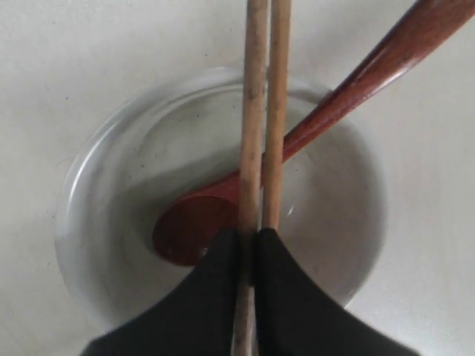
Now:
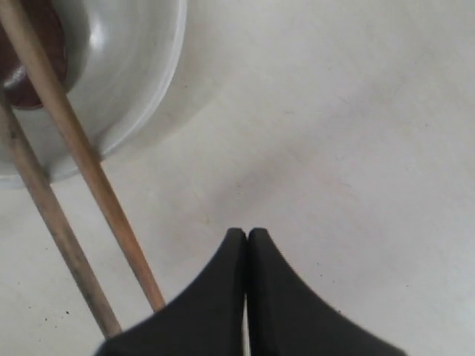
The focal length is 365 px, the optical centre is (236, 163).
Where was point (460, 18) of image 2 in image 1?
[469, 259]
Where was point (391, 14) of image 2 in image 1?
[434, 247]
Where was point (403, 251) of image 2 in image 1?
out of view
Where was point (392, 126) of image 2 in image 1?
[406, 313]
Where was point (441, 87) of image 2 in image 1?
[443, 295]
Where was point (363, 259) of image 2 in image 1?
out of view
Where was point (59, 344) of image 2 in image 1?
out of view
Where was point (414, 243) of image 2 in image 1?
out of view
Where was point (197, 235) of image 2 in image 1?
out of view
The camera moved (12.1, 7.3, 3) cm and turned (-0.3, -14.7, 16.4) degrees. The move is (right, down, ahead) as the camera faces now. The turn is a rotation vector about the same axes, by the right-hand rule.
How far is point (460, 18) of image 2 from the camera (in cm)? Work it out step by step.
Match in image 1: (469, 259)
Lens distortion: small
Corrected for the turn = (469, 259) rotated by (0.3, 14.7, -16.4) degrees = (654, 178)
Disparity in x = 654 − 460 = 194 px
Pixels from centre = 654 − 236 = 418 px
Depth = (focal length × move right − pixels from centre × move ahead) ÷ disparity = (365 × 12.1 − 418 × 3) ÷ 194 = (4416.5 − 1254) ÷ 194 = 3162.5 ÷ 194 = 16.3 cm
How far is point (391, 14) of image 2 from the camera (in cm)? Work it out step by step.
Match in image 1: (434, 247)
Lens distortion: small
Corrected for the turn = (434, 247) rotated by (0.3, 14.7, -16.4) degrees = (598, 176)
Disparity in x = 598 − 391 = 207 px
Pixels from centre = 598 − 236 = 362 px
Depth = (focal length × move right − pixels from centre × move ahead) ÷ disparity = (365 × 12.1 − 362 × 3) ÷ 207 = (4416.5 − 1086) ÷ 207 = 3330.5 ÷ 207 = 16.1 cm
